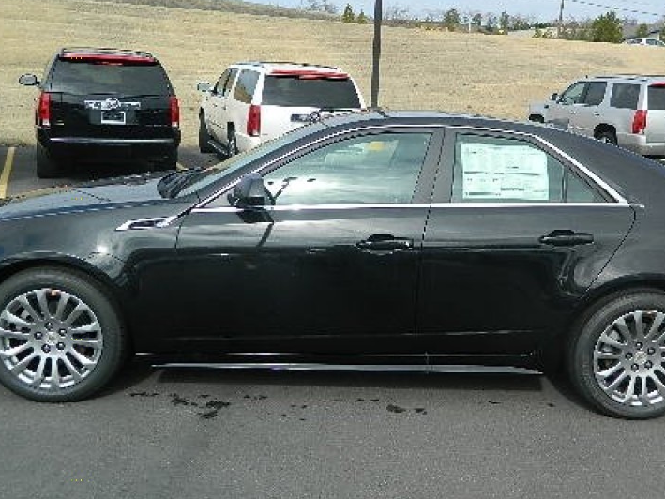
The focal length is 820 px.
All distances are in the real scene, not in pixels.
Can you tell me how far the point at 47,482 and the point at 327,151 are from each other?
6.56ft

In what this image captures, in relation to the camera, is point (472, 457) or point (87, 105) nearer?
point (472, 457)

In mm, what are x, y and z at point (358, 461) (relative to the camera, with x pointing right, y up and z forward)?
(118, -943, 3661)

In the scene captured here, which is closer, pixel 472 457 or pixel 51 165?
pixel 472 457

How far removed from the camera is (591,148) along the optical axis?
4209 millimetres

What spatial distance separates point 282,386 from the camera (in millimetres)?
4447

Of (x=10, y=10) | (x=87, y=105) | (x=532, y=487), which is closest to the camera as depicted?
(x=532, y=487)

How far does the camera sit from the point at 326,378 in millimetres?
4550

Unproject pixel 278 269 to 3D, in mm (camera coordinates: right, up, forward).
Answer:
(-265, -98, 4017)

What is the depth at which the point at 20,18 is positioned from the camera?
47955mm

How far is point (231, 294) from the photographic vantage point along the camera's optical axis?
4.04m

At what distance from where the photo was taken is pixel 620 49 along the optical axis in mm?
57880

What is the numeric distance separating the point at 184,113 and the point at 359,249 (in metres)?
18.6

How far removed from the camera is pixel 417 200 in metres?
4.07

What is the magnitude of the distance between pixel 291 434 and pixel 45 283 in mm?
1406

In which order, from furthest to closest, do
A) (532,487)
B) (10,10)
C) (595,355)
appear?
(10,10) → (595,355) → (532,487)

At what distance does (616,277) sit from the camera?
3.99m

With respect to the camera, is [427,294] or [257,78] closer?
[427,294]

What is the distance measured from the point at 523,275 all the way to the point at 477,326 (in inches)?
13.6

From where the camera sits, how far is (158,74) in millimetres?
10699

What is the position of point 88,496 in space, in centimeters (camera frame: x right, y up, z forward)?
(-97, -98, 333)

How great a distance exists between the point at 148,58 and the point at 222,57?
32.2 meters

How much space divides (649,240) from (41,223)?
2.99 metres
